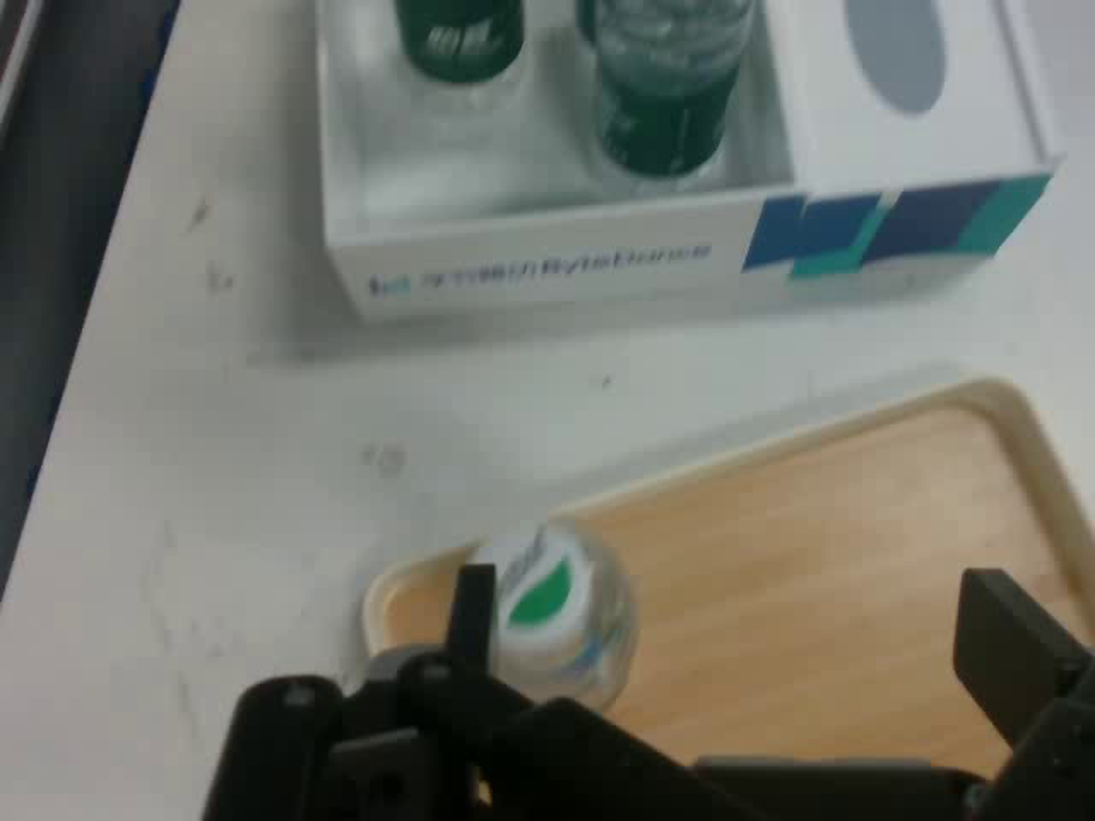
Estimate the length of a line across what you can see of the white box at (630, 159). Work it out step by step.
Actual size ≈ 30.4 cm
Opposite edges: (324, 159), (1059, 159)
Size in pixels = 1059 - 324 = 735 px
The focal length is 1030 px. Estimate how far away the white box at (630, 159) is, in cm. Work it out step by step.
Distance from the camera = focal length · actual size / size in pixels = 1030 · 30.4 / 735 = 42.6 cm
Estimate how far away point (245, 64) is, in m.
0.541
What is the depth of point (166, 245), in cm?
51.0
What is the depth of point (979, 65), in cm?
43.9
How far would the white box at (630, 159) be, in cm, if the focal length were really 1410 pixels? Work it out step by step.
Distance from the camera = focal length · actual size / size in pixels = 1410 · 30.4 / 735 = 58.3 cm
